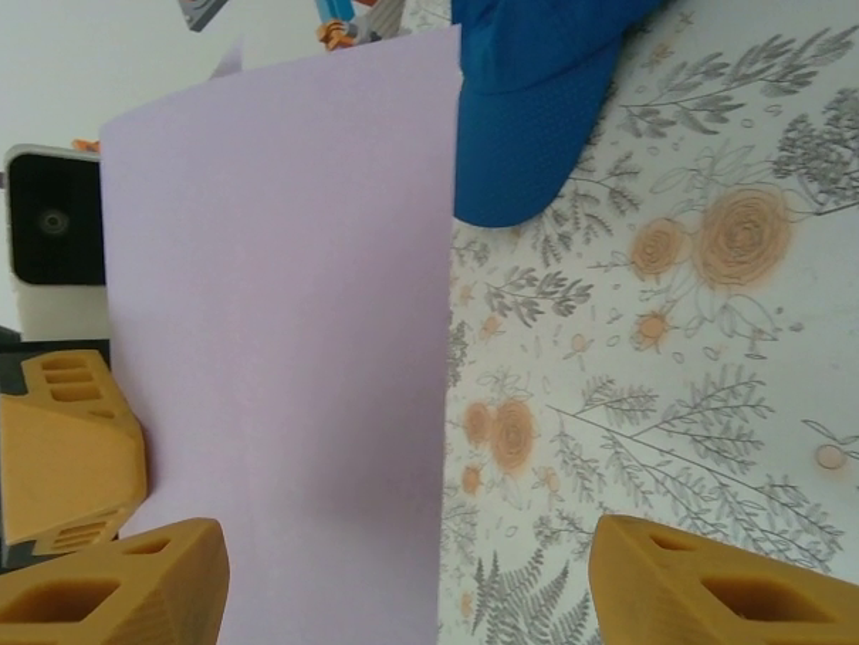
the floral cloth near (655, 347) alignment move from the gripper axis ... 11 centimeters to the right, 4 centimeters down.
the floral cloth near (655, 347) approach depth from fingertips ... 16 centimeters.
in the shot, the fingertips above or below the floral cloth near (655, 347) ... Below.
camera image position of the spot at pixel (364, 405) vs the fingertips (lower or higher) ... Higher.
